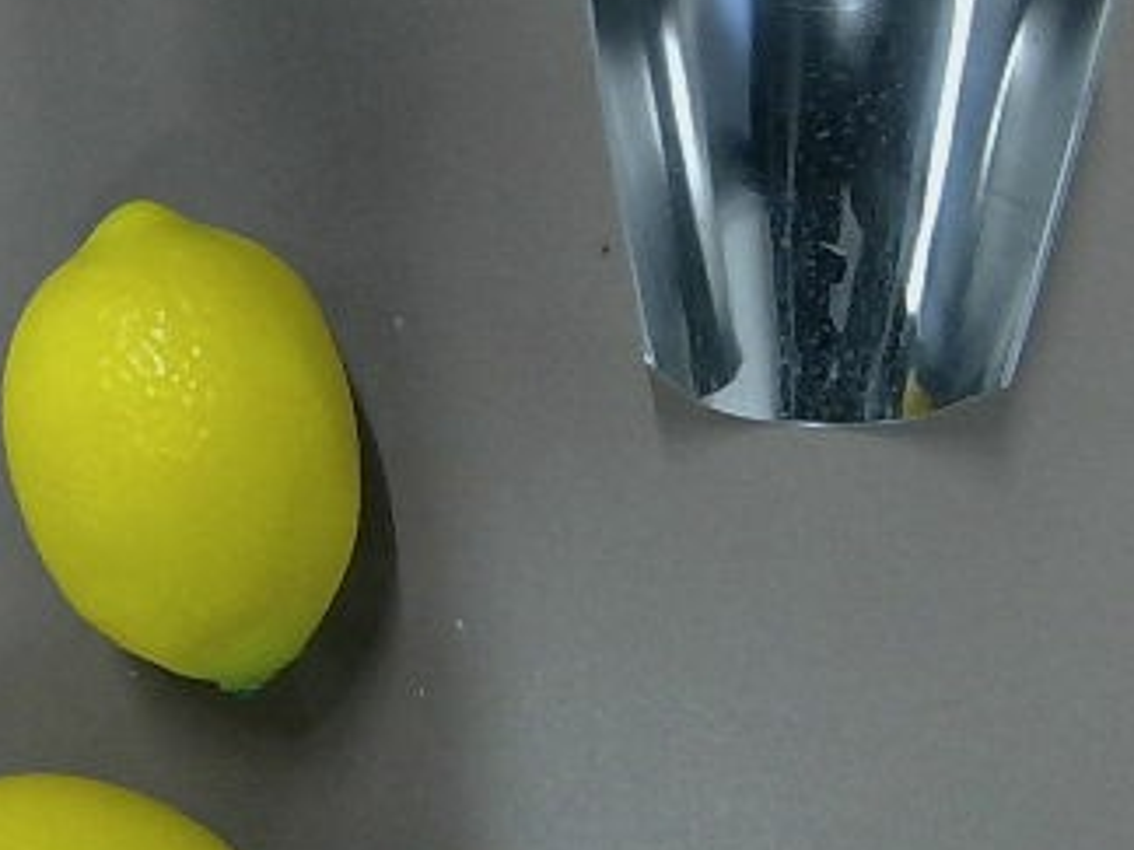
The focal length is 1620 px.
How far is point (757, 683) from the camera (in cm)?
33.2
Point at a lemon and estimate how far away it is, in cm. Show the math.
Pixel: (180, 421)
Endpoints: (109, 635), (257, 246)
Apparent size = √((257 − 109)² + (635 − 246)²) = 416 px
True size ≈ 7.6 cm
Depth = focal length × true size ÷ apparent size = 1620 × 7.6 ÷ 416 = 29.6 cm
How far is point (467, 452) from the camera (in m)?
0.340
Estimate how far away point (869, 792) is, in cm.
32.9
